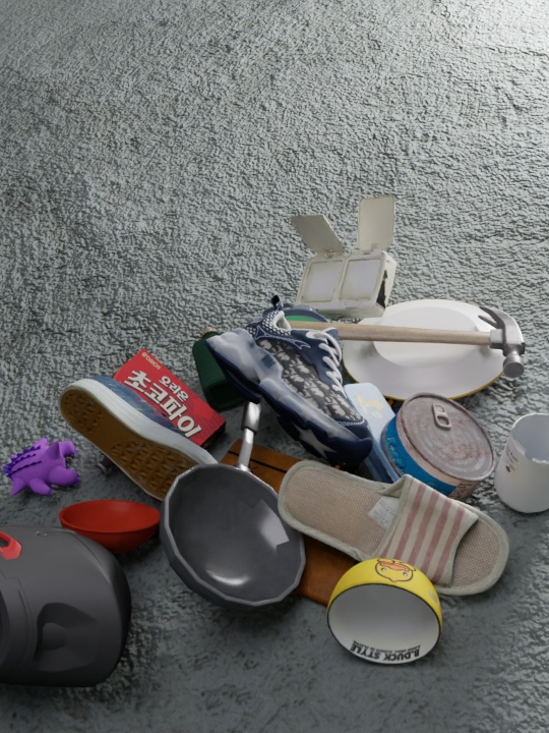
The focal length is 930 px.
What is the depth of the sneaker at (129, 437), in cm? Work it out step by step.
Opposite edges: (74, 381), (181, 474)
Physical size across the view ≈ 17.6 cm
Apparent size = √((181 - 74)² + (474 - 381)²) = 142 px
Depth = focal length · physical size / apparent size = 930 · 17.6 / 142 = 115.3 cm
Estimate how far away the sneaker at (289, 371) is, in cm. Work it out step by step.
Opposite edges: (216, 335), (362, 461)
Physical size across the view ≈ 23.0 cm
Apparent size = √((362 - 216)² + (461 - 335)²) = 193 px
Depth = focal length · physical size / apparent size = 930 · 23.0 / 193 = 110.8 cm
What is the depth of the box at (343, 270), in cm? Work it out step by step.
Opposite edges: (363, 199), (362, 318)
Physical size across the view ≈ 17.1 cm
Apparent size = √((363 - 362)² + (318 - 199)²) = 119 px
Depth = focal length · physical size / apparent size = 930 · 17.1 / 119 = 133.6 cm
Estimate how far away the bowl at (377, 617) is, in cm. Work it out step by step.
Opposite edges: (326, 611), (441, 611)
Physical size across the view ≈ 12.0 cm
Apparent size = 441 - 326 = 115 px
Depth = focal length · physical size / apparent size = 930 · 12.0 / 115 = 97.0 cm
